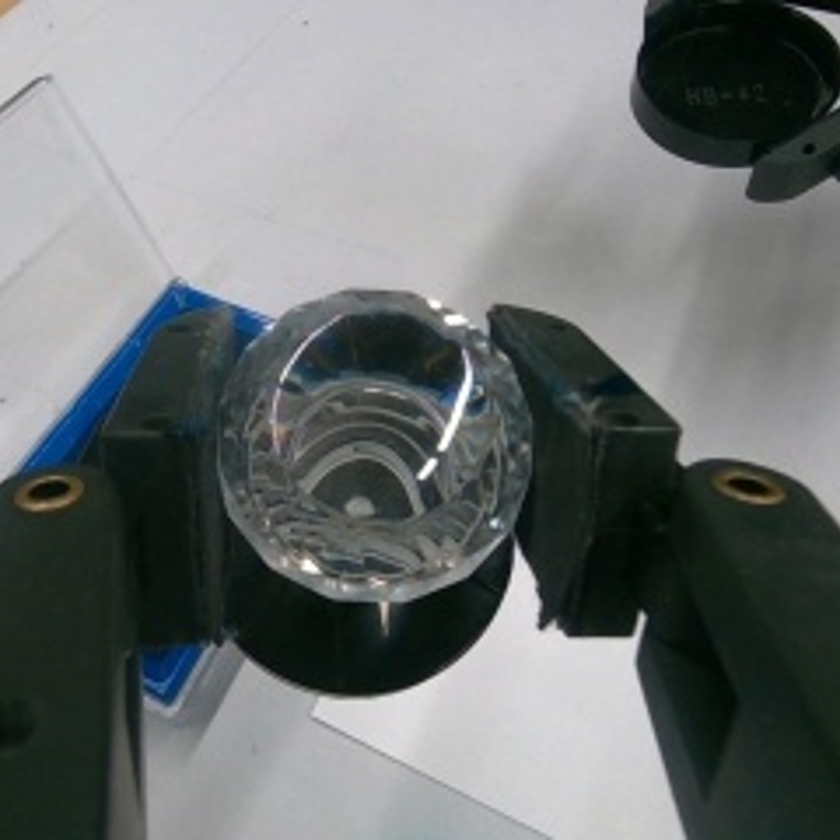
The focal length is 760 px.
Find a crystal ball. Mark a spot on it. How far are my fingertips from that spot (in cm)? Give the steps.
Where the fingertips would meet: pixel (356, 387), depth ~ 10.8 cm
Crystal ball: pixel (376, 428), depth ~ 9.9 cm
Forward = object depth - fingertip depth = 9.9 - 10.8 = -0.9 cm
Right of the fingertips ~ 0.2 cm
Down from the fingertips ~ 0.6 cm
Distance = sqrt(forward**2 + right**2 + down**2) = sqrt((-0.9)**2 + 0.2**2 + 0.6**2) = 1.1 cm
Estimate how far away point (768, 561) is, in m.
0.067
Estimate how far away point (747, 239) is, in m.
0.322
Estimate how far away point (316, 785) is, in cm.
20.3
